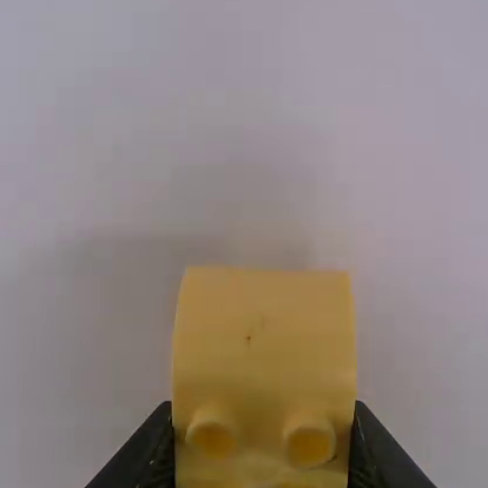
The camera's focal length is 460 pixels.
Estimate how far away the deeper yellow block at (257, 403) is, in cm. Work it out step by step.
Real size ≈ 3.2 cm
Opposite edges: (172, 402), (354, 405)
Size in pixels = √((354 - 172)² + (405 - 402)²) = 182 px
Depth = focal length × real size / size in pixels = 460 × 3.2 / 182 = 8.1 cm
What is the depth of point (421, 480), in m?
0.062
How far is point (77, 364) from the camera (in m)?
0.120
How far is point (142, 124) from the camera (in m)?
0.110
